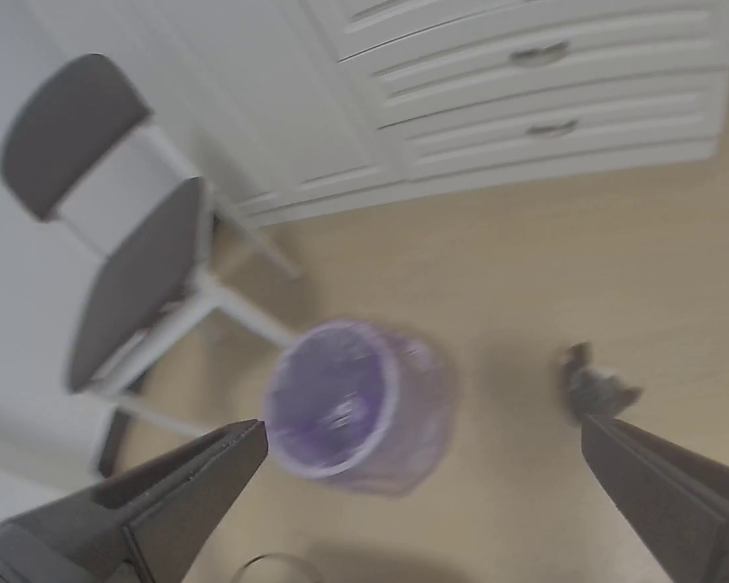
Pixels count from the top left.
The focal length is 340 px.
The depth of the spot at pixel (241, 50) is 25.8 inches.
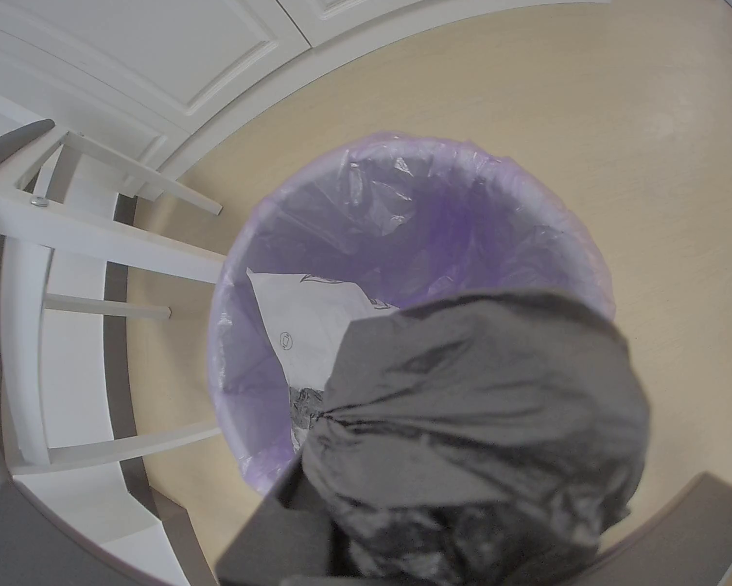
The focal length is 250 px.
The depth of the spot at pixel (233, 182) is 21.6 inches.
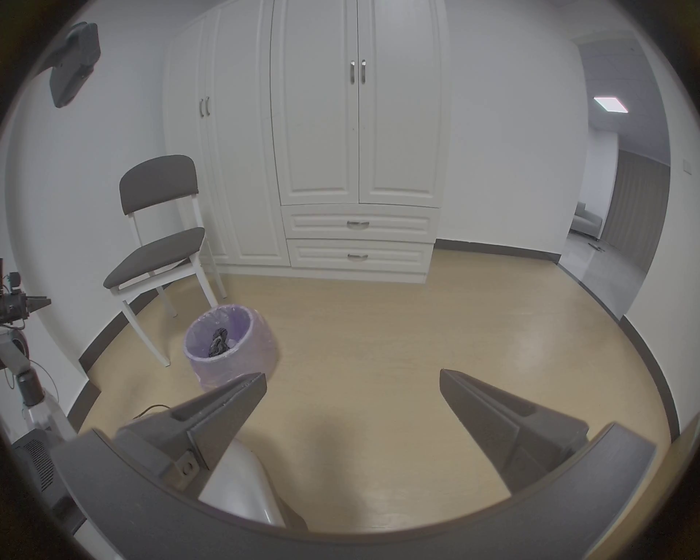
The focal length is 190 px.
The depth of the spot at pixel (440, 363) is 25.1 inches.
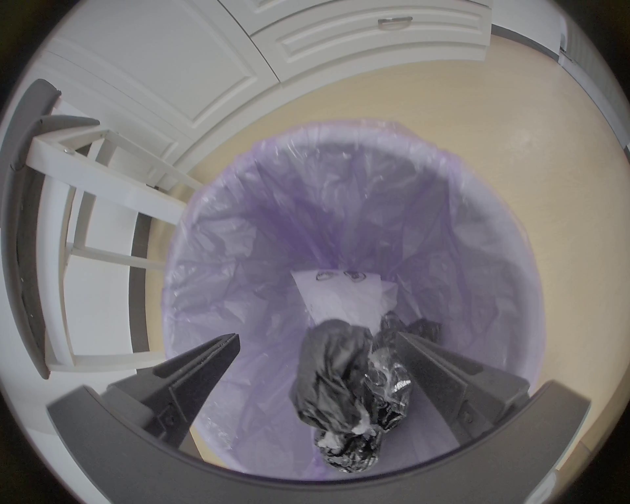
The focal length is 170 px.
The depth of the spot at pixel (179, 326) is 4.3 inches.
